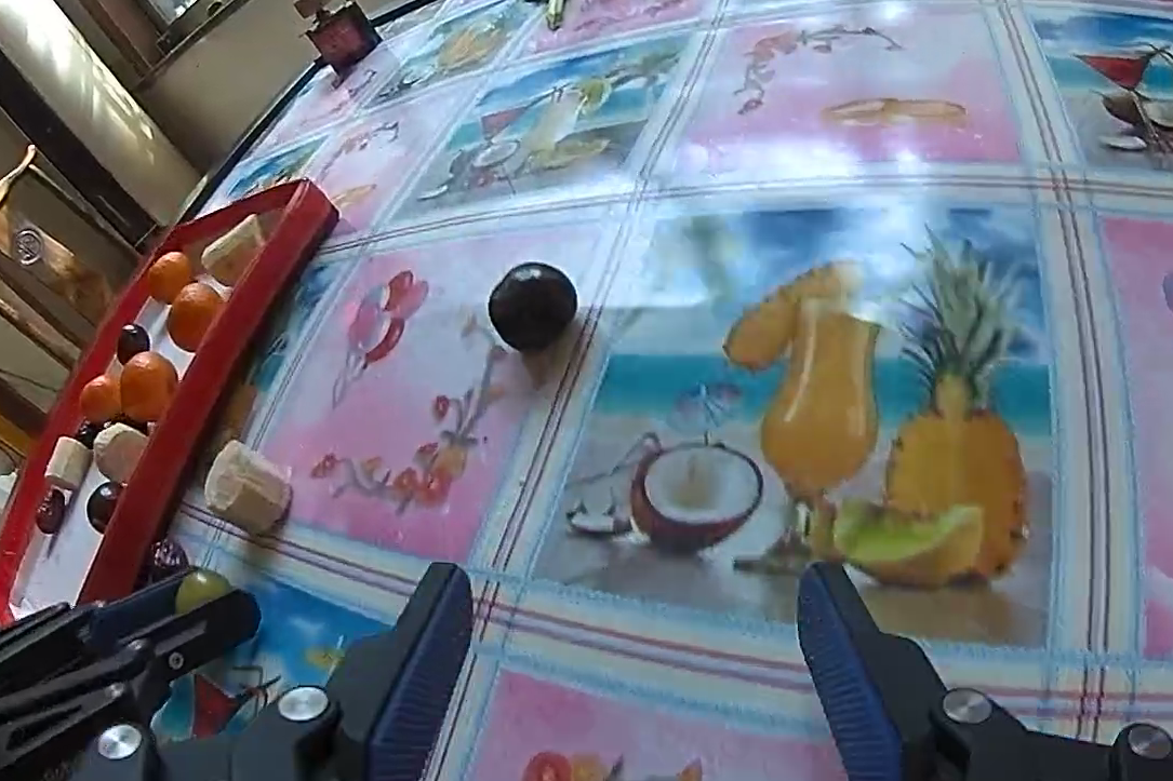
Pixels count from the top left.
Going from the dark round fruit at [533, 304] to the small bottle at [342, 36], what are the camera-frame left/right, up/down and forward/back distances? left by 24.0 centimetres, then up by 31.7 centimetres, then forward by 31.2 centimetres
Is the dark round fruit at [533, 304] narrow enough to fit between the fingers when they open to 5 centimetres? yes
